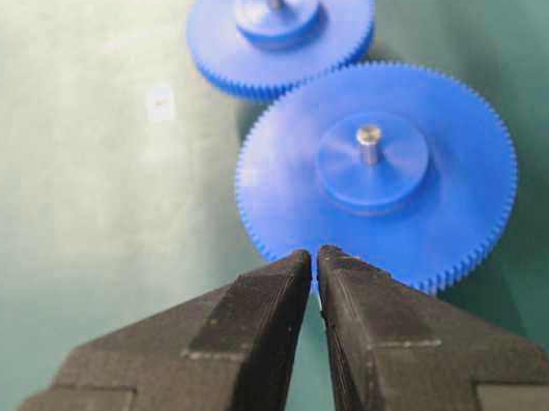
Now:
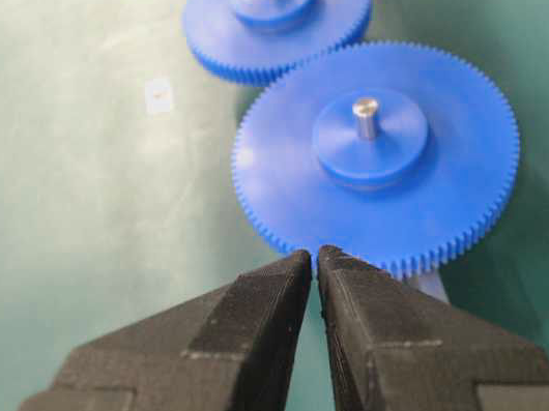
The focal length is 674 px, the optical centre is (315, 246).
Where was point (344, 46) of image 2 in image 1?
[347, 65]
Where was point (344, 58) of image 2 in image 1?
[347, 79]
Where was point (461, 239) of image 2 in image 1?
[459, 267]
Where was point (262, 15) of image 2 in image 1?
[266, 30]
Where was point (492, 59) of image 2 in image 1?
[492, 79]
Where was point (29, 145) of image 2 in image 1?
[29, 149]
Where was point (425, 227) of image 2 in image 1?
[424, 254]
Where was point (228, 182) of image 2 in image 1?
[228, 195]
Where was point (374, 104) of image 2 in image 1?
[377, 132]
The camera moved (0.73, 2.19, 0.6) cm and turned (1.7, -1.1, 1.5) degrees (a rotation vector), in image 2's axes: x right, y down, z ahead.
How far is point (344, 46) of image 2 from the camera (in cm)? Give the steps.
Same point in image 1: (347, 65)
Lens distortion: small
Without the rotation = (347, 65) rotated by (-1.7, 1.1, -1.5) degrees = (355, 85)
Shift in y = 85 - 46 = 39 px
Pixels from centre = 85 - 246 = -161 px
Depth = (focal length * move down - pixels from centre * move ahead) / shift = (674 * 2.19 - (-161) * 0.6) / 39 = (1476.06 - (-96.6)) / 39 = 1572.66 / 39 = 40.3 cm
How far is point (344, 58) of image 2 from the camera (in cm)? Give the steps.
Same point in image 1: (347, 79)
Lens distortion: small
Without the rotation = (347, 79) rotated by (-1.7, 1.1, -1.5) degrees = (356, 99)
Shift in y = 99 - 58 = 41 px
Pixels from centre = 99 - 246 = -147 px
Depth = (focal length * move down - pixels from centre * move ahead) / shift = (674 * 2.19 - (-147) * 0.6) / 41 = (1476.06 - (-88.2)) / 41 = 1564.26 / 41 = 38.2 cm
